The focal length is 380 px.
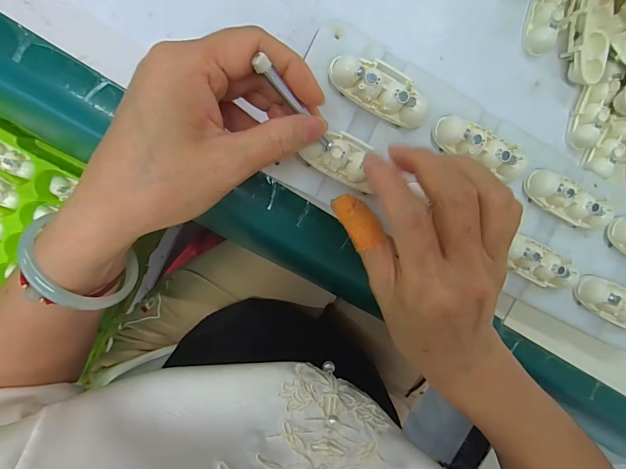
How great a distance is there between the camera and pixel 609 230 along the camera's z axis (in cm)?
26.6

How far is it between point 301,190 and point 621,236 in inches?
8.76

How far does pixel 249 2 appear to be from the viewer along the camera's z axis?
0.227 meters

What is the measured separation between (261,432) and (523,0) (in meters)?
0.337

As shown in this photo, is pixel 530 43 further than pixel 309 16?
Yes

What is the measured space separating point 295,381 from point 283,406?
1.9cm

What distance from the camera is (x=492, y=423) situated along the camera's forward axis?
0.247 m

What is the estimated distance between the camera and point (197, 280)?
1.327ft

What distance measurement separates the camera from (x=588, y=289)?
0.874 ft

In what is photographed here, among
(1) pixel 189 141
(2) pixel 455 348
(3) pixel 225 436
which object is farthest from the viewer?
(3) pixel 225 436

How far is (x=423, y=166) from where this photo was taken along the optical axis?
182 mm

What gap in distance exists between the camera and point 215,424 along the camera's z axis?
234mm

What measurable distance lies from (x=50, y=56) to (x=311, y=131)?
0.525 feet

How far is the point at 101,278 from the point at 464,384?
214 millimetres

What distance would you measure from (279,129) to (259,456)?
0.194m

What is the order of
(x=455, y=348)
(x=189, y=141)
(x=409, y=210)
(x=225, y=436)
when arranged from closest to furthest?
(x=189, y=141) < (x=409, y=210) < (x=455, y=348) < (x=225, y=436)

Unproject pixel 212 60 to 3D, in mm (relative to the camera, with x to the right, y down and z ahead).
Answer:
(-42, -72, 153)

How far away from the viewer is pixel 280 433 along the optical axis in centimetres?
24.6

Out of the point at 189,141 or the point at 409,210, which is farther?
the point at 409,210

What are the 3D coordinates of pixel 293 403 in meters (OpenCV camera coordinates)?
(-0.014, 0.117, 0.260)

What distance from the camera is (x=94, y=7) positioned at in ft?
0.688

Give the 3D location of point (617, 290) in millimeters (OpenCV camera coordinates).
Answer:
(211, 39, 270)

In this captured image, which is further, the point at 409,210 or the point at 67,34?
the point at 67,34
